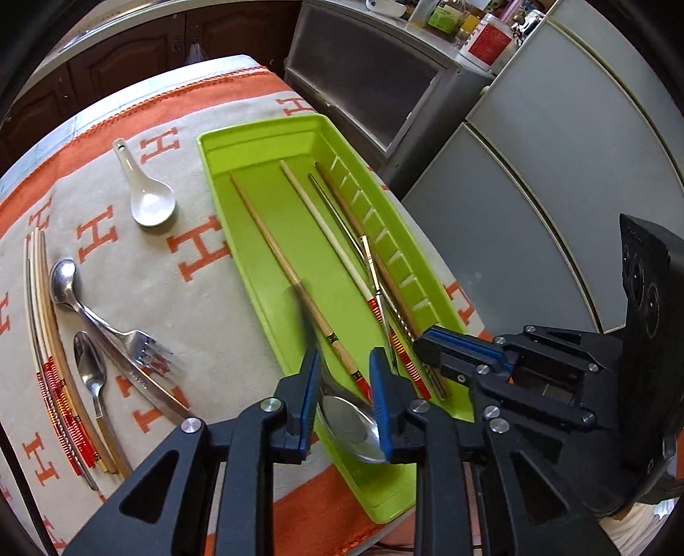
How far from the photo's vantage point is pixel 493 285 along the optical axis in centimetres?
57.1

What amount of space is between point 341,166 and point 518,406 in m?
0.214

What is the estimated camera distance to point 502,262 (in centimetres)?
52.3

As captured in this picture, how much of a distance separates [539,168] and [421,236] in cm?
36.0

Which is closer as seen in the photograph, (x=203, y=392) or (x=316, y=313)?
(x=203, y=392)

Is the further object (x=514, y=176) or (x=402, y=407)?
(x=514, y=176)

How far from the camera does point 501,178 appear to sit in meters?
0.427

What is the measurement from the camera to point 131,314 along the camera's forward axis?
0.146 meters

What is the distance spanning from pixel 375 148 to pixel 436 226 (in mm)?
262

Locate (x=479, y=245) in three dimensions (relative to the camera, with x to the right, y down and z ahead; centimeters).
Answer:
(32.8, -10.7, 55.3)

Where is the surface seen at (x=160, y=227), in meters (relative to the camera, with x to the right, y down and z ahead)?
(-0.147, -0.051, 0.173)

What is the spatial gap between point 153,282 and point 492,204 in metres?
0.588

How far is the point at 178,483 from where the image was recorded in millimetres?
42

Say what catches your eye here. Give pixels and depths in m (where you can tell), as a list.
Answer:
- lime green tray (265,141): 0.200 m
- white ceramic spoon (150,201): 0.175 m
- small spoon (90,368)
- fork (137,342): 0.140 m
- steel spoon (351,421)

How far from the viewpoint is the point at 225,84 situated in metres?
0.257

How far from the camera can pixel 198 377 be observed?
5.85 inches

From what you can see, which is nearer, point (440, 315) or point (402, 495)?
point (402, 495)

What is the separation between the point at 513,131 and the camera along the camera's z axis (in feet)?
1.155
